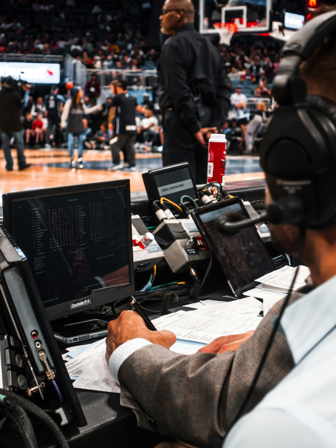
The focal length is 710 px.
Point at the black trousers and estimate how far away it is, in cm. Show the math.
Position in the image: (183, 148)
Endpoints: (165, 113), (206, 182)
Apparent size = √((206 - 165)² + (182 - 113)²) = 80 px
True size ≈ 44.1 cm
Distance from the camera = focal length × true size / apparent size = 710 × 44.1 / 80 = 391.4 cm
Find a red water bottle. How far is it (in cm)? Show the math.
Position in the image: (217, 158)
Endpoints: (216, 181), (217, 134)
Apparent size = √((217 - 216)² + (181 - 134)²) = 47 px
True size ≈ 20.2 cm
Distance from the camera = focal length × true size / apparent size = 710 × 20.2 / 47 = 305.1 cm
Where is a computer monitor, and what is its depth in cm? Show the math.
Position in the image: (75, 243)
Endpoints: (45, 188), (107, 301)
Apparent size = √((107 - 45)² + (301 - 188)²) = 129 px
True size ≈ 38.6 cm
Distance from the camera = focal length × true size / apparent size = 710 × 38.6 / 129 = 212.4 cm
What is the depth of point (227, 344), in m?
1.895
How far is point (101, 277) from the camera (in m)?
2.203
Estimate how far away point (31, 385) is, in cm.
169.8
